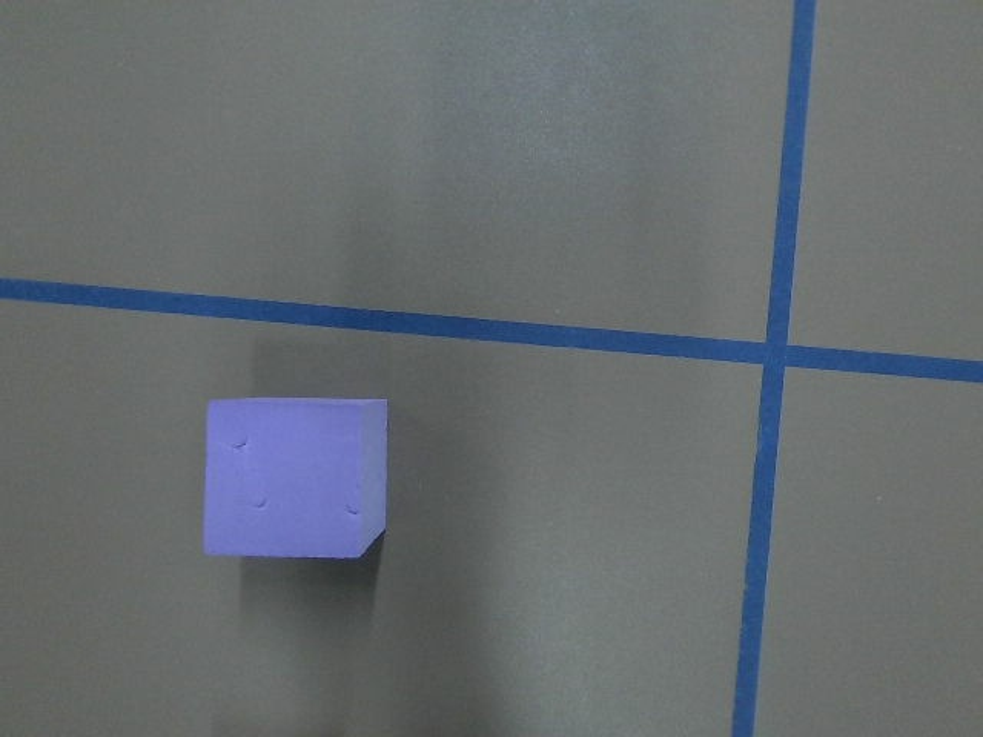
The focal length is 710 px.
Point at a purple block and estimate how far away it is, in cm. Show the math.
Pixel: (295, 467)
Endpoints: (206, 476), (386, 479)
Size in the image = √((386 - 206)² + (479 - 476)²) = 180 px
Physical size ≈ 7.7 cm
Depth = focal length × physical size / size in the image = 710 × 7.7 / 180 = 30.4 cm
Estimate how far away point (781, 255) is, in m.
0.337
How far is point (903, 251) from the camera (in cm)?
33.6
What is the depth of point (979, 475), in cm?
33.4
